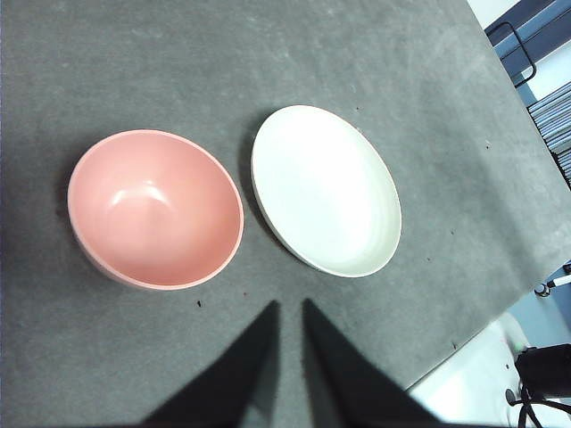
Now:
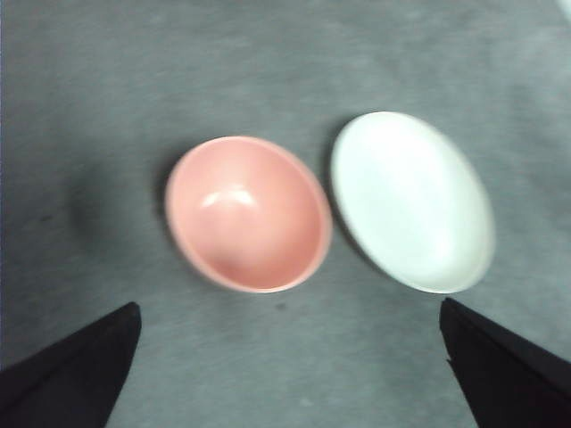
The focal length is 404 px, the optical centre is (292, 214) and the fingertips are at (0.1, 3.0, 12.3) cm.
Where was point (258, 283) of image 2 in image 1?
[171, 280]
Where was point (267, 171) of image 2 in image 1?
[181, 166]
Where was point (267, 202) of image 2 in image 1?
[182, 198]
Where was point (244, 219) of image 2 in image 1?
[156, 216]
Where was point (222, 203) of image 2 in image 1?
[132, 200]
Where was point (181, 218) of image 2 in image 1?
[85, 218]
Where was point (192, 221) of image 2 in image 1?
[97, 221]
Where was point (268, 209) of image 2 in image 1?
[183, 204]
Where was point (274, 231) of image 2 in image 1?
[190, 227]
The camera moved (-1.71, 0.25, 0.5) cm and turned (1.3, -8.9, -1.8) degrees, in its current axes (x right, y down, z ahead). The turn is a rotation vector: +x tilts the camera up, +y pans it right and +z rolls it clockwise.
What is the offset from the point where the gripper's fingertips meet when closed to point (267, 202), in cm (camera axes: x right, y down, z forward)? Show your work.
Match in image 1: (182, 198)
Lens distortion: small
Corrected for the turn = (182, 198) rotated by (-1.3, 8.9, 1.8) degrees = (248, 205)
Shift in x = 248 - 267 = -19 px
Pixels from centre = 248 - 292 = -44 px
Depth = (focal length × move right - pixels from centre × move ahead) / shift = (404 × (-1.71) - (-44) × 0.5) / (-19) = (-690.84 - (-22)) / (-19) = -668.84 / (-19) = 35.2 cm
Right of the camera = (x - centre x) × depth / focal length = (267 - 292) × 35.2 / 404 = -2.2 cm
Down from the camera = (y - centre y) × depth / focal length = (202 - 214) × 35.2 / 404 = -1.0 cm
From the fingertips = (right, down, depth) - fingertips = (-2.2, -1.0, 35.2) - (0.1, 3.0, 12.3) = (-2.3, -4.0, 22.9) cm
Between the fingers? no
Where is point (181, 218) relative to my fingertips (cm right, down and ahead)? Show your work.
Match in image 1: (85, 218)
Lens distortion: small
Corrected for the turn = (85, 218) rotated by (-1.3, 8.9, 1.8) degrees = (159, 221)
Shift in x = 159 - 181 = -22 px
Pixels from centre = 159 - 292 = -133 px
Depth = (focal length × move right - pixels from centre × move ahead) / shift = (404 × (-1.71) - (-133) × 0.5) / (-22) = (-690.84 - (-66.5)) / (-22) = -624.34 / (-22) = 28.4 cm
Right of the camera = (x - centre x) × depth / focal length = (181 - 292) × 28.4 / 404 = -7.8 cm
Down from the camera = (y - centre y) × depth / focal length = (218 - 214) × 28.4 / 404 = 0.3 cm
From the fingertips = (right, down, depth) - fingertips = (-7.8, 0.3, 28.4) - (0.1, 3.0, 12.3) = (-7.9, -2.7, 16.1) cm
Between the fingers? no
